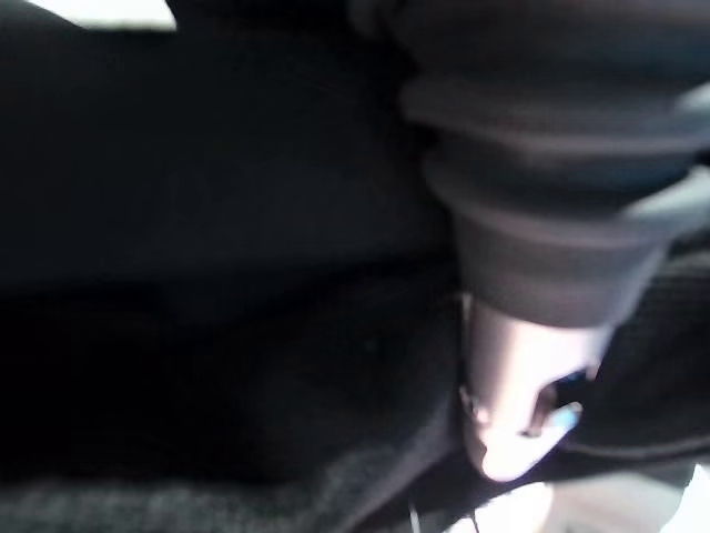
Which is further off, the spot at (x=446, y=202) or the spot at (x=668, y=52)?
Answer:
spot at (x=446, y=202)
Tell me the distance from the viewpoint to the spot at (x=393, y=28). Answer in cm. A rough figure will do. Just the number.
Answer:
6
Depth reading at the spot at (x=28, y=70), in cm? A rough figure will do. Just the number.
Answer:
6
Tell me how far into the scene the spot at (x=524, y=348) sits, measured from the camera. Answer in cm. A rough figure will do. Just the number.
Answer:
7
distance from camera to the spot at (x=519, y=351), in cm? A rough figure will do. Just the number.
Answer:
7
